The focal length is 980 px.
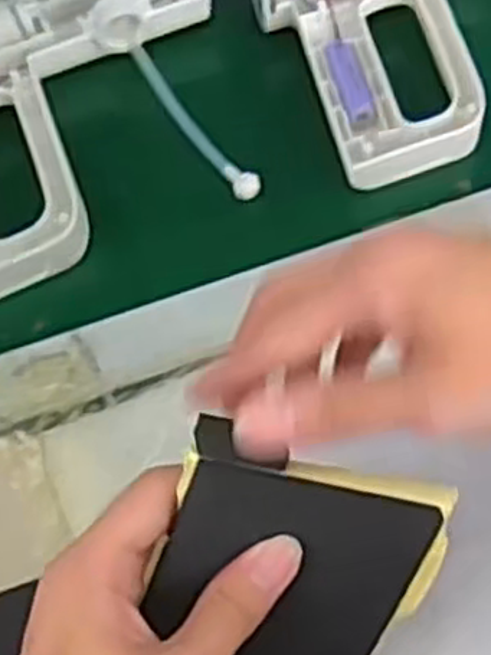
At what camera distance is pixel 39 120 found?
1.833ft

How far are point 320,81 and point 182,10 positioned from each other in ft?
0.314

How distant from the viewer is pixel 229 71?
2.205 ft

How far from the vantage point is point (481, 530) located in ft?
1.408

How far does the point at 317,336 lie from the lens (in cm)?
29.4

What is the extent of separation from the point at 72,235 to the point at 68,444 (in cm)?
11.2

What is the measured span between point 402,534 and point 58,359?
210 millimetres

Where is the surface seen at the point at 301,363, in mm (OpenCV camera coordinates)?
(17, 11, 296)

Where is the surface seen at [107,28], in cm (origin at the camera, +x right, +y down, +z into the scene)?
(-7.7, -16.9, 58.2)

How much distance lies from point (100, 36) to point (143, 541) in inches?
13.88

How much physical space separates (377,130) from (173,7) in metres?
0.144

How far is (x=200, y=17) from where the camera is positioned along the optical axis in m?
0.596

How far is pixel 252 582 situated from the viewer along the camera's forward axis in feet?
1.072

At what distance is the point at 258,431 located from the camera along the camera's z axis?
0.998 feet

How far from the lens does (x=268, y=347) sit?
303mm

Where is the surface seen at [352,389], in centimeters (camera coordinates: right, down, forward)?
(3.2, 1.9, 29.0)

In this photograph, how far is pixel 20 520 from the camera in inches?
19.34
